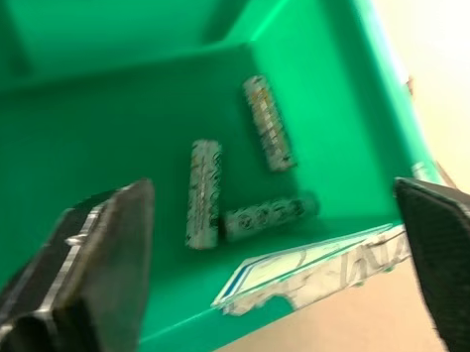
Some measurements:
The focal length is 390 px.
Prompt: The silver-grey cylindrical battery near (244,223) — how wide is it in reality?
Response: 0.5 inches

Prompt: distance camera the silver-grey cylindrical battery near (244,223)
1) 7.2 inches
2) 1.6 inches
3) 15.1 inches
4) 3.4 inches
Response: 1

